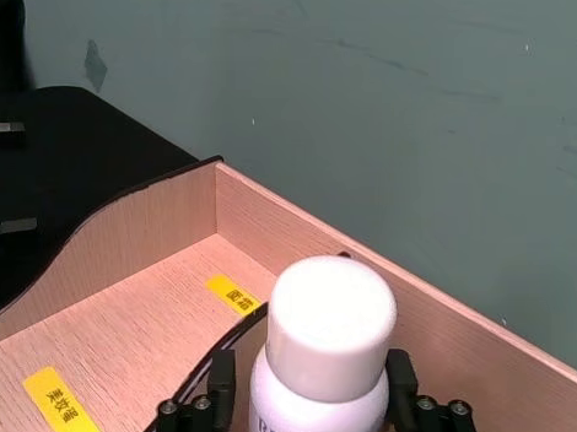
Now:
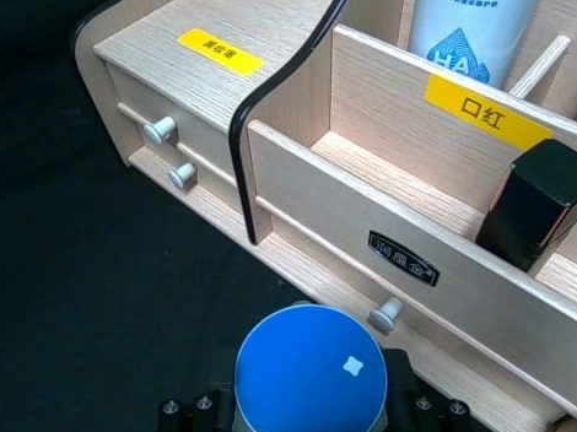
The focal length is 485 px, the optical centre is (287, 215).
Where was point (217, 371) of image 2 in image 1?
on the gripper
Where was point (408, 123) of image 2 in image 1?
out of view
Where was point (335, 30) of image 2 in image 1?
out of view
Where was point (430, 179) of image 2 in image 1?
out of view
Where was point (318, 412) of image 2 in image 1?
out of view
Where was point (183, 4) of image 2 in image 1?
[52, 327]
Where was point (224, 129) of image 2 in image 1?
out of view
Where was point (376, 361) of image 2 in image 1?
out of view
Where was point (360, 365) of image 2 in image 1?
out of view
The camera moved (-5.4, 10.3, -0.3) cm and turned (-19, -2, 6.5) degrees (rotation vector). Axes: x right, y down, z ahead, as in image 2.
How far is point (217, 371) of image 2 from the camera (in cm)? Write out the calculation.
In image 1: it moves with the camera, so can't triangulate
Estimated depth ≈ 14.8 cm
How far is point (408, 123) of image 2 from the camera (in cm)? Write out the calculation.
In image 1: out of view, so can't triangulate
Estimated depth ≈ 21.3 cm
